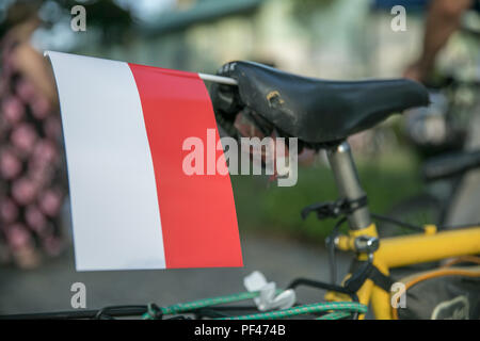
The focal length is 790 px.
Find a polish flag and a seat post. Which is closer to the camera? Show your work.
Polish flag: pixel (140, 168), depth: about 87.1 cm
Seat post: pixel (349, 183), depth: about 107.7 cm
Comparison: 87.1 < 107.7
Closer: polish flag
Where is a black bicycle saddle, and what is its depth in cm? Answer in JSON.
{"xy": [320, 100], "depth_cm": 98.6}
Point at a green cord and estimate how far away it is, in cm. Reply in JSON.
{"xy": [265, 315], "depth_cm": 98.5}
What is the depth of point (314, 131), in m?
0.98
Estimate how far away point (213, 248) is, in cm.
88.2
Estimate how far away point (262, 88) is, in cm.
95.2
